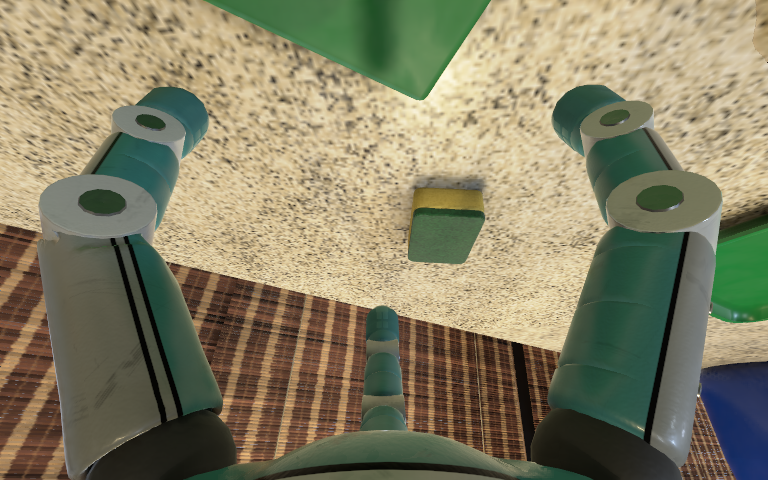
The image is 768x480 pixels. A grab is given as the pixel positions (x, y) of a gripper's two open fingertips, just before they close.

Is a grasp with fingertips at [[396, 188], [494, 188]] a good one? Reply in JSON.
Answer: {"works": false, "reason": "slips"}

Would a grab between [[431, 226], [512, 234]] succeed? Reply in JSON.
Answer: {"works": false, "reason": "finger_hits_object"}

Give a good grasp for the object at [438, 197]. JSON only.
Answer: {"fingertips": [[399, 218], [486, 217]]}

